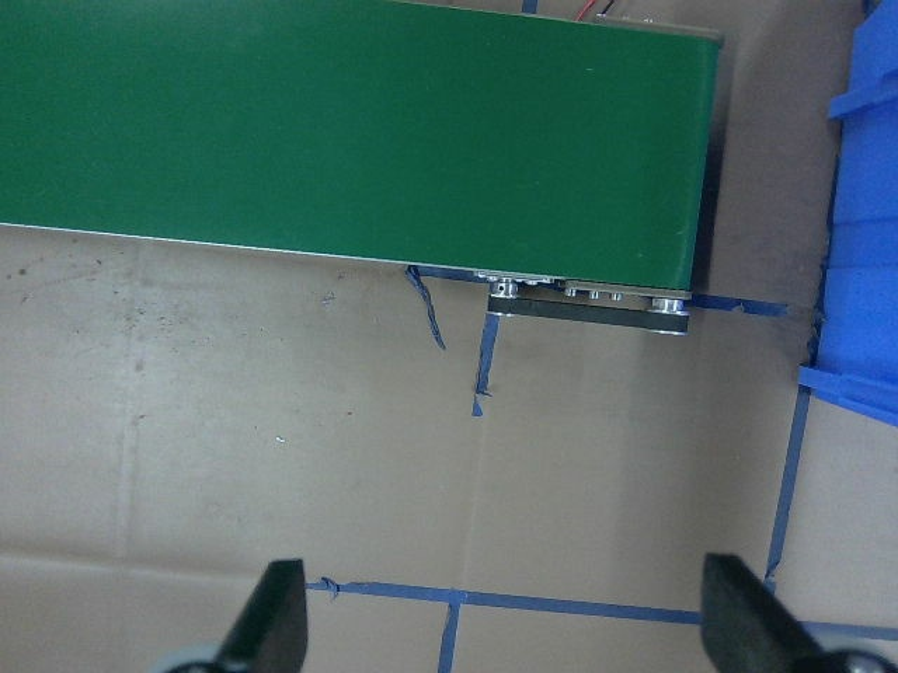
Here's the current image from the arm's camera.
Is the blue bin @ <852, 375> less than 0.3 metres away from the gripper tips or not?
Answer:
no
